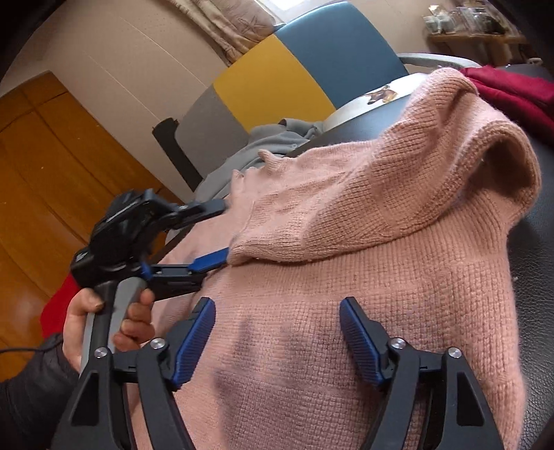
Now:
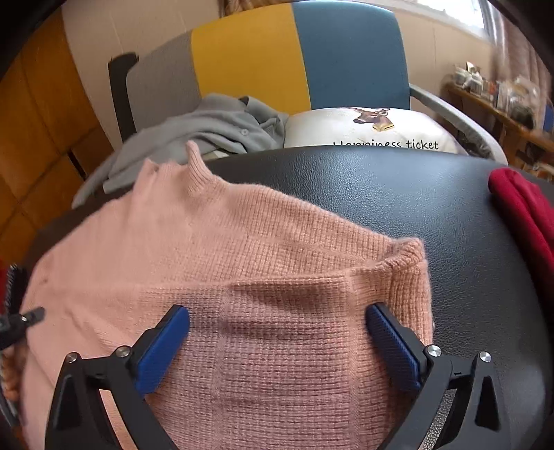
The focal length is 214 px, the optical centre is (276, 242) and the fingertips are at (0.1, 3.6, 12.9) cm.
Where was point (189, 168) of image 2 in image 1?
[267, 161]
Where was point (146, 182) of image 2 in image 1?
[238, 183]
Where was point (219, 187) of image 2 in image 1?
[289, 161]
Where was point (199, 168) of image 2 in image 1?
[272, 157]
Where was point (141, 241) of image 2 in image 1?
[248, 206]
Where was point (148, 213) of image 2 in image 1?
[247, 194]
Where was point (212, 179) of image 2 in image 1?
[283, 159]
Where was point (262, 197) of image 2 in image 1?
[314, 151]
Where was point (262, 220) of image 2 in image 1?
[318, 161]
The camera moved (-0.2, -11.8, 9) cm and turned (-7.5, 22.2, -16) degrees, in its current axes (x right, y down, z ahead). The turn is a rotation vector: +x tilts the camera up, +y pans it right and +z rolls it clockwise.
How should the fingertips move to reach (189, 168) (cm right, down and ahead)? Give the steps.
In image 1: (267, 161)
Lens distortion: large, but it has little effect on this depth
With the camera's turn undone = (267, 161) rotated by (7.5, -22.2, 16) degrees = (207, 107)
Shift in y = 107 − 168 = -61 px
Pixels from centre = 107 − 242 = -135 px
Depth = (focal length × move down − pixels from centre × move ahead) ÷ shift = (214 × (-11.8) − (-135) × 9) ÷ (-61) = (-2525.2 − (-1215)) ÷ (-61) = -1310.2 ÷ (-61) = 21.5 cm
Right of the camera ≈ -9.7 cm
Down from the camera ≈ -8.3 cm
Offset = (right, down, depth) − fingertips = (-9.7, -8.3, 21.5) − (0.1, 3.6, 12.9) = (-9.8, -11.9, 8.6) cm
Would closing now pinch that exact spot? no
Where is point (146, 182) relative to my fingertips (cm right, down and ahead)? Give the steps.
In image 1: (238, 183)
Lens distortion: too large to triangulate
Depth ≈ 23.1 cm
Right of the camera ≈ -16.8 cm
Down from the camera ≈ -7.7 cm
Offset = (right, down, depth) − fingertips = (-16.8, -7.7, 23.1) − (0.1, 3.6, 12.9) = (-16.9, -11.3, 10.2) cm
Would closing now pinch that exact spot? no
